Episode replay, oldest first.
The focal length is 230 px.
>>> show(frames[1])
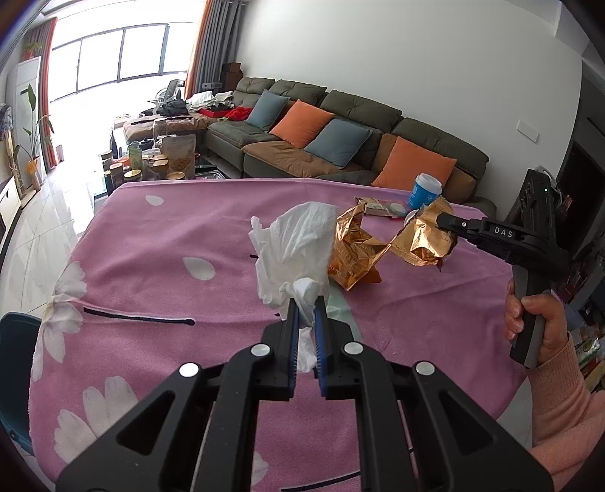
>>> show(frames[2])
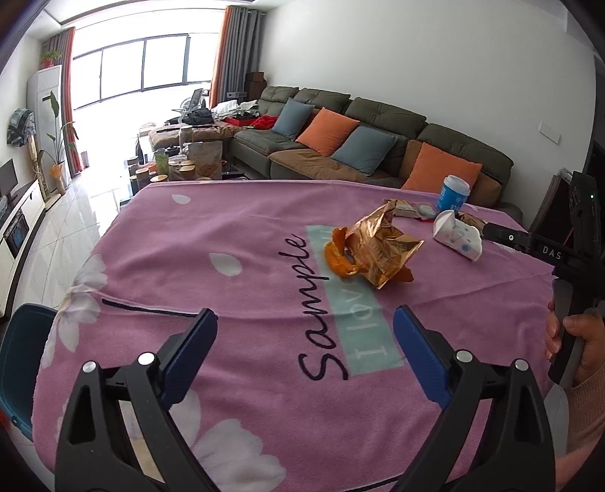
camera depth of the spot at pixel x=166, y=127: 2097 millimeters.
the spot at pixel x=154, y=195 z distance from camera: 305 millimeters.
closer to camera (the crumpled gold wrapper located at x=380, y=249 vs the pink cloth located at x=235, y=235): The crumpled gold wrapper.
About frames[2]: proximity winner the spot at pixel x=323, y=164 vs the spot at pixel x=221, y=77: The spot at pixel x=323, y=164.
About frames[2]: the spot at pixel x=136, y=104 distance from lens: 2931 millimeters.
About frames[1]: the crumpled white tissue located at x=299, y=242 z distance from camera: 124 millimeters.
